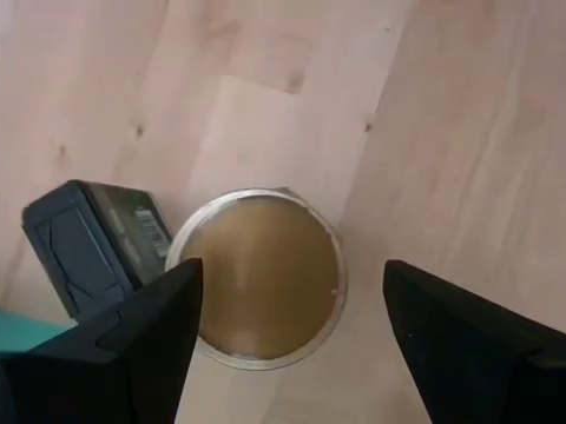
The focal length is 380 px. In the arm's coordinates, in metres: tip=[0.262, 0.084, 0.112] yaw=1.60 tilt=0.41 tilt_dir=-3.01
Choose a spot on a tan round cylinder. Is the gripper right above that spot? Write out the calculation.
Tan round cylinder: at (262, 245)
Where the gripper would land: (292, 278)
Gap right in the picture ≈ -0.010 m
Gap up in the picture ≈ 0.010 m
Picture right, in the arm's axes = (cos(yaw), sin(yaw)) = (cos(1.60), sin(1.60)) = (-0.029, 1.000)
Picture up, in the arm's axes = (-sin(yaw), cos(yaw)) = (-1.000, -0.029)
Move = gap right × picture right + gap up × picture up = -0.010 × (-0.029, 1.000) + 0.010 × (-1.000, -0.029) = (-0.010, -0.010) m
Target = tip + move = (0.262, 0.084) + (-0.010, -0.010) = (0.252, 0.074) m
Length of the move = √((-0.010)² + (-0.010)²) = 0.014 m
Lined up (within 0.02 m)? 0.014 < 0.02, so yes
